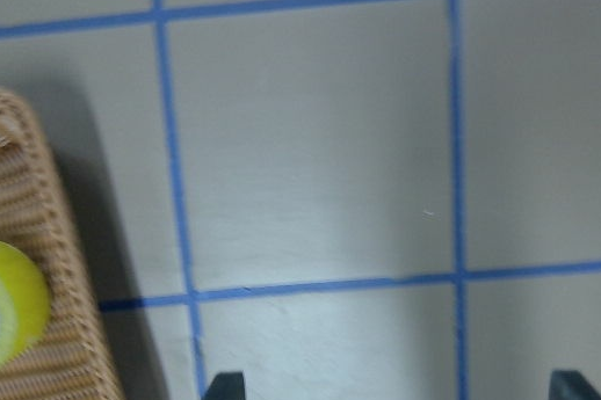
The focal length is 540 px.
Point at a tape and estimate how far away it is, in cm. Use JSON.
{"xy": [12, 282], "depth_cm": 42.5}
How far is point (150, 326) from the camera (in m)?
0.488
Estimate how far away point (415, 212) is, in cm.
46.5
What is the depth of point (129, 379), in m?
0.499
